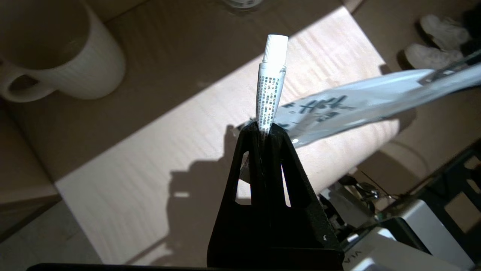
How wide do my fingers need to spread to hold the small white tube, in mm?
Answer:
12 millimetres
What's the distance to the white mug from the camera position, in mm?
Answer:
274 millimetres
How far is the small white tube from me, looking through this camera, in mm?
Answer:
109 millimetres
What does the small white tube measure lengthwise, in mm?
Answer:
47 millimetres
